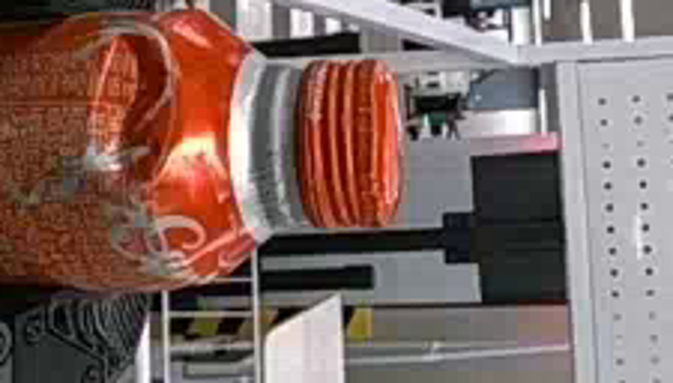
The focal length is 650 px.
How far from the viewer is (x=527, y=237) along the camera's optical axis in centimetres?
135.9

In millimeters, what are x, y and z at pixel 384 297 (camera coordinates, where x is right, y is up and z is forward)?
(163, -350, 2171)

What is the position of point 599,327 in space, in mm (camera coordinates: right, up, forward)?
(196, -101, 474)

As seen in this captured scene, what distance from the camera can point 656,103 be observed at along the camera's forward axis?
0.467 m

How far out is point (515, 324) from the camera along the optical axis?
206.2cm

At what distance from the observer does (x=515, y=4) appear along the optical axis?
301.82 inches

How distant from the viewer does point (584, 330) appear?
0.476m

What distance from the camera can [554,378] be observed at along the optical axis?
2.008 meters

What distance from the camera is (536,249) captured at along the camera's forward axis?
4.500 ft

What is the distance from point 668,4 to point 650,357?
14.932 feet

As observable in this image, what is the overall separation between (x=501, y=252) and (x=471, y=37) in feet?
3.232

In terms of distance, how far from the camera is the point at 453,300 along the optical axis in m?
2.120

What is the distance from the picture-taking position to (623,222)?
47.0 cm

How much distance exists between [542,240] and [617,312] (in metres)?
0.916

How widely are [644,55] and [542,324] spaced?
1713 mm

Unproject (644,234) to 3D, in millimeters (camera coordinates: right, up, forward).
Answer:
(229, -32, 467)

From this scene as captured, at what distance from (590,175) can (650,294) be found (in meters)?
0.099

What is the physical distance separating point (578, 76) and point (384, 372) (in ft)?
5.905
